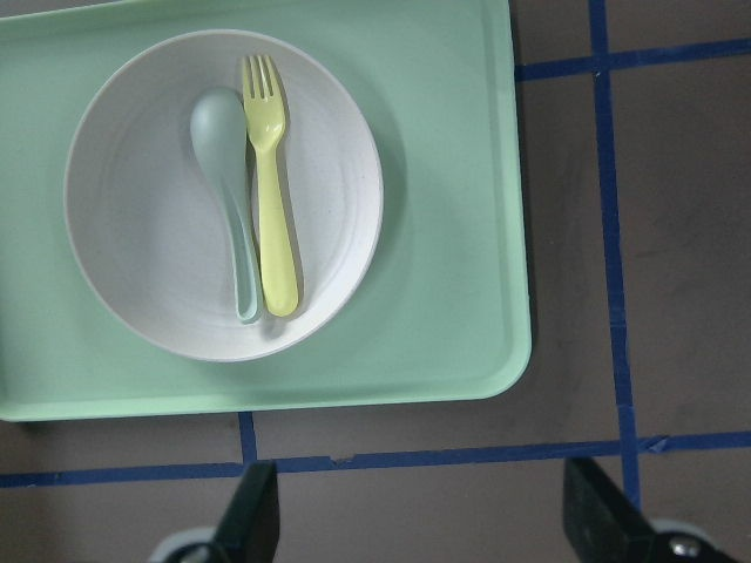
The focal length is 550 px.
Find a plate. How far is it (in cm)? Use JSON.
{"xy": [144, 217], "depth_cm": 35.5}
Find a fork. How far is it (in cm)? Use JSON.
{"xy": [264, 112], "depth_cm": 33.7}
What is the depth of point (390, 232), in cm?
34.5
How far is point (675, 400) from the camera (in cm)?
33.7
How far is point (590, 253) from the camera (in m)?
0.335
